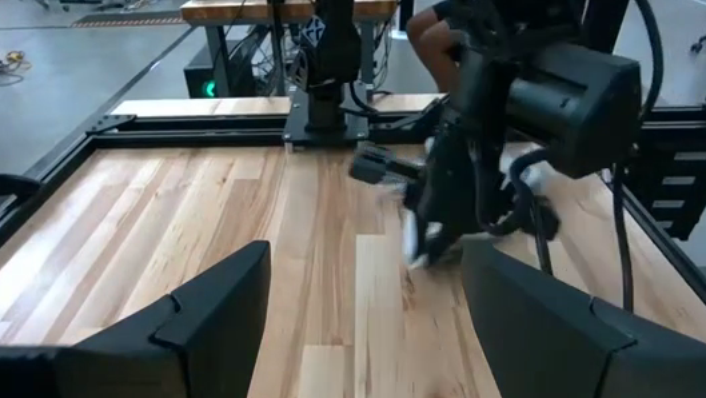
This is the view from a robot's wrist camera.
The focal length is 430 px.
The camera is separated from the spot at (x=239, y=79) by 1.839 m.
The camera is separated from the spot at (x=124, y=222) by 0.500 m.
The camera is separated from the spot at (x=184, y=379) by 0.056 m.
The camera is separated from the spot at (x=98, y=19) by 4.552 m.
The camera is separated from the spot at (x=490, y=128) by 0.336 m.
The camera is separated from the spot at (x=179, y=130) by 0.680 m.
